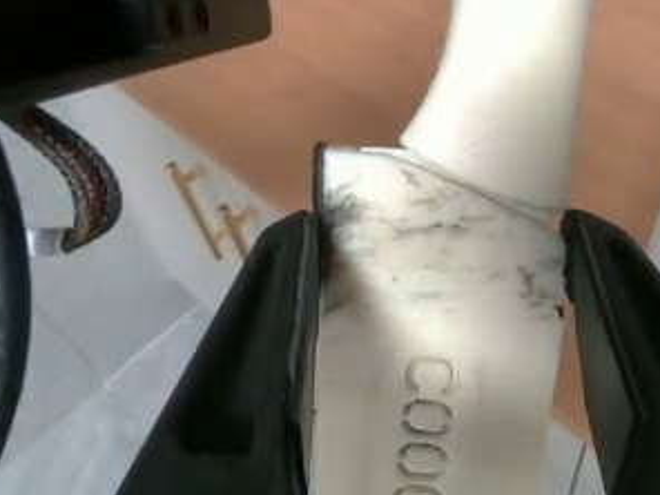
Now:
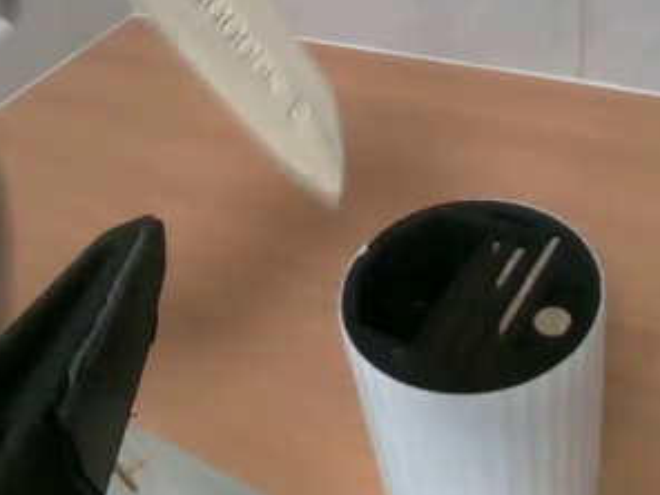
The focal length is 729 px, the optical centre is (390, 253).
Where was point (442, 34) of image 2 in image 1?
out of view
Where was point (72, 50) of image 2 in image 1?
out of view
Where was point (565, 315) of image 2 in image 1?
out of view
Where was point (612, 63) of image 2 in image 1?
out of view
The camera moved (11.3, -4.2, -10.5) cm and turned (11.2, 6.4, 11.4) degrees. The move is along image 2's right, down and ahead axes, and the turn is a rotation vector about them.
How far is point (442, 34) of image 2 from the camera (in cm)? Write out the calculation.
Same point in image 1: out of view, so can't triangulate
Estimated depth ~ 90.4 cm
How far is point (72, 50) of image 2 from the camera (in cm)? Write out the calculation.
Same point in image 1: out of view, so can't triangulate
Estimated depth ~ 110.7 cm
